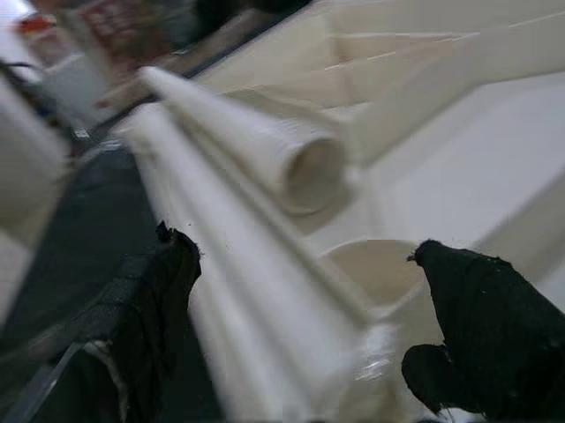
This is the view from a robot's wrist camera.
Between the point at 425,242 and the point at 434,395, the one closer to the camera is the point at 434,395.
Relative to the camera, the point at 428,373 sits at a depth of 8.5 cm.
In this image, the depth of the point at 502,287 is roughly 7.1 cm.
